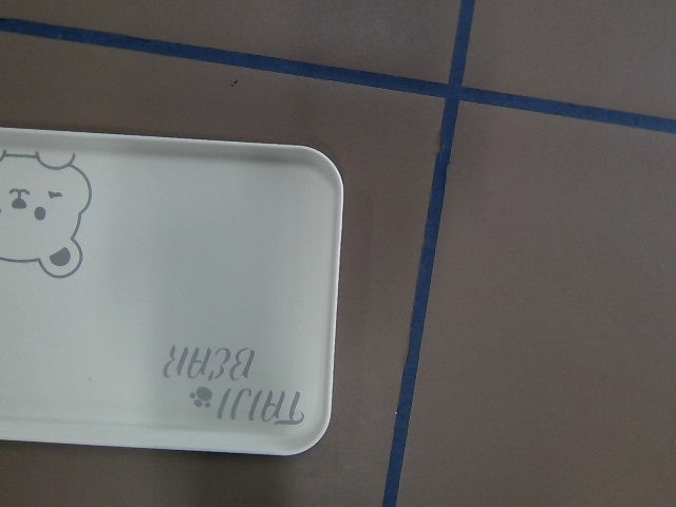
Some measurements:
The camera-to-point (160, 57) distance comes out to 35.4 cm.
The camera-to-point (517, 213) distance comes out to 36.4 cm.
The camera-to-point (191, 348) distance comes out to 36.1 cm.
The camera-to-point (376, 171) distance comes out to 36.0 cm.
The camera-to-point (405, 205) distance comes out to 36.1 cm.
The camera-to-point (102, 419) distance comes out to 36.0 cm.
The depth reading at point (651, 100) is 36.3 cm.
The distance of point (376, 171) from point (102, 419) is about 27.3 cm.
